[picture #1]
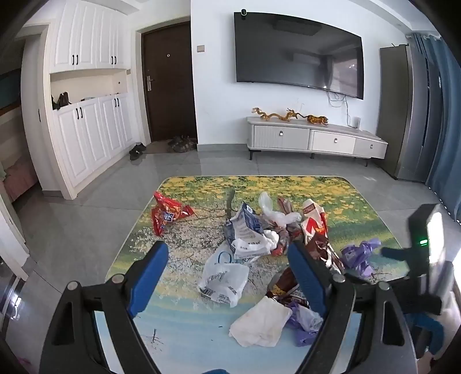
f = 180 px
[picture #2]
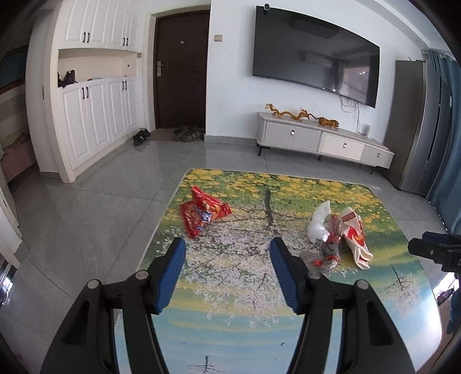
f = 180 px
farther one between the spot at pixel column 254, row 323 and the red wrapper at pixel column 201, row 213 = the red wrapper at pixel column 201, row 213
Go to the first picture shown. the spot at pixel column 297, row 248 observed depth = 9.5 cm
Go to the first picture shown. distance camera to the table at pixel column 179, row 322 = 18.5 cm
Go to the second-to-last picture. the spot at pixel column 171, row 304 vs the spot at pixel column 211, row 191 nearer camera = the spot at pixel column 171, row 304
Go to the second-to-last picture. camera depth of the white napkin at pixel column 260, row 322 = 17.2 cm
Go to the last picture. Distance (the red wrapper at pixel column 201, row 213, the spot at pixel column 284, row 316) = 20.3 cm
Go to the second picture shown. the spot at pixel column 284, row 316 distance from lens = 17.9 cm
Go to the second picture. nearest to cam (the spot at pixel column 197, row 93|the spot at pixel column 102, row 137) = the spot at pixel column 102, row 137
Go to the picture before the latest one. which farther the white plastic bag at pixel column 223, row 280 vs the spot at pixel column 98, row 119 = the spot at pixel column 98, row 119
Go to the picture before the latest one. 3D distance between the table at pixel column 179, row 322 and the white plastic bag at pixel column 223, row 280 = 8.9 cm
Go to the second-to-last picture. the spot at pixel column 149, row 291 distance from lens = 7.2 cm
